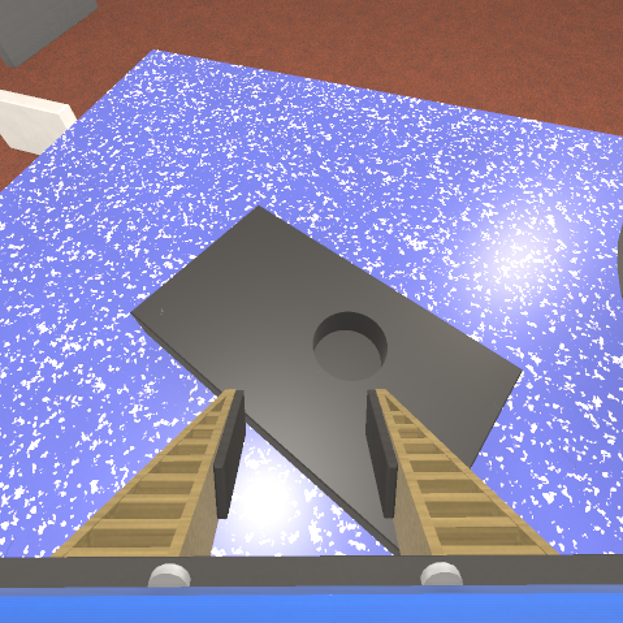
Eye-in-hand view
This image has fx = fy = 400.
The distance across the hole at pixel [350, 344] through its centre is 25 mm.
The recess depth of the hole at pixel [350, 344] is 15 mm.
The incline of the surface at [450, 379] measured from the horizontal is 0 deg.
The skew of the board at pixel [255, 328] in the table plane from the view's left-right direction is 39 deg.
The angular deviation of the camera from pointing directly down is 29 deg.
